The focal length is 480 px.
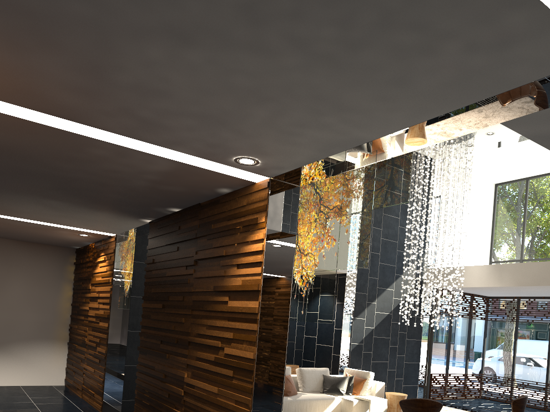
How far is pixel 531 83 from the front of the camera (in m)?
2.36

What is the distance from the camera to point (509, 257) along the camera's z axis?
1280 centimetres

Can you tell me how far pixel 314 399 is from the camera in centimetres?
739

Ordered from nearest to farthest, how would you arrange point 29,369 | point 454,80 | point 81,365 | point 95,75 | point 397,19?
point 397,19 < point 454,80 < point 95,75 < point 81,365 < point 29,369

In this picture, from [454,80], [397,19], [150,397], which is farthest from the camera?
[150,397]

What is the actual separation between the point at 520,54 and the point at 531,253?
11761 mm

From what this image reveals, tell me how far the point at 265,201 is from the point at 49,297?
7.16 meters

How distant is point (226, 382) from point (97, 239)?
16.7 feet

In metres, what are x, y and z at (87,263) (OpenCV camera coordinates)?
(-3.48, 1.05, 8.90)

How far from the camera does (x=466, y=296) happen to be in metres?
12.5

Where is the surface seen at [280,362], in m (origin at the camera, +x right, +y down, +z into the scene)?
(0.05, 1.29, 3.85)

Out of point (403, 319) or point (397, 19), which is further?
point (403, 319)

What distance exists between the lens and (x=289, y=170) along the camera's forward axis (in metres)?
3.85

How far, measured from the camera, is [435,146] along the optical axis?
10904mm

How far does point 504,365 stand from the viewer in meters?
12.0

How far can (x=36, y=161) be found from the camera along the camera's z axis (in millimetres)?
4162

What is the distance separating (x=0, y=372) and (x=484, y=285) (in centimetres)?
1024

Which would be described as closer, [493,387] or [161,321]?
[161,321]

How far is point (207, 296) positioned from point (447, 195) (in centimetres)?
734

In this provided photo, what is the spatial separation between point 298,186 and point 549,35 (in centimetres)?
243

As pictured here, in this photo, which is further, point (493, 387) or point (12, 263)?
point (493, 387)

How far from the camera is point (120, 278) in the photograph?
7500 mm

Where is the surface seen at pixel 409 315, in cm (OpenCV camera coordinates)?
(323, 258, 1115)
